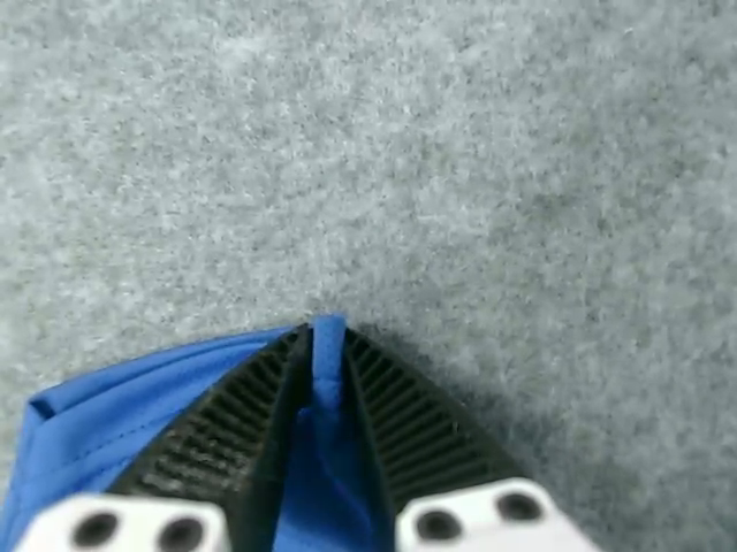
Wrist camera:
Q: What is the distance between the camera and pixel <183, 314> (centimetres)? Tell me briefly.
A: From the viewpoint of this photo, pixel <183, 314> is 13.4 centimetres away.
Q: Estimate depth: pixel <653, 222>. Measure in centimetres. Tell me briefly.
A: Looking through the camera, pixel <653, 222> is about 12.1 centimetres away.
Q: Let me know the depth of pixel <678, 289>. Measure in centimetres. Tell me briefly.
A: Pixel <678, 289> has a depth from the camera of 12.0 centimetres.
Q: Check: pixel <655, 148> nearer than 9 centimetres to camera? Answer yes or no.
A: no
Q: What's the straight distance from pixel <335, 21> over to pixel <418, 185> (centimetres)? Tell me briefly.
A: The vector from pixel <335, 21> to pixel <418, 185> has a length of 4.7 centimetres.
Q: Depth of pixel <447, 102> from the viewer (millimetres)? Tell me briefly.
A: The distance from the camera to pixel <447, 102> is 128 millimetres.
